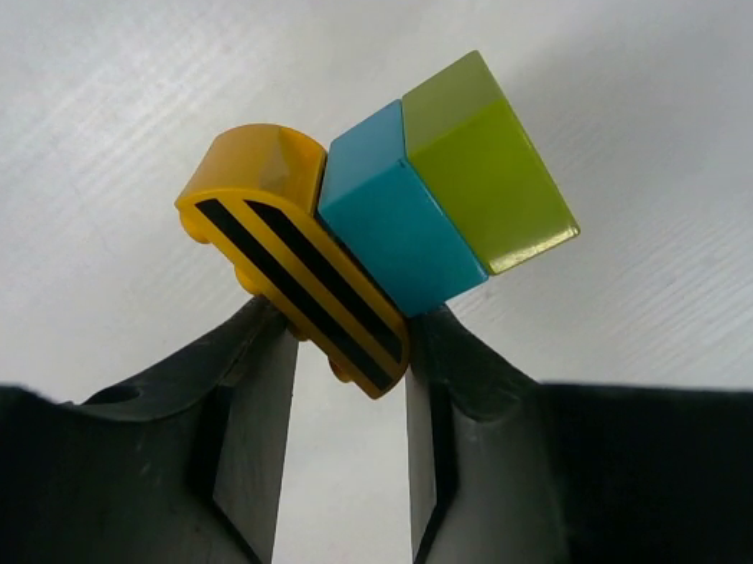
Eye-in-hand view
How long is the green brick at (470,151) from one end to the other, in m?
0.040
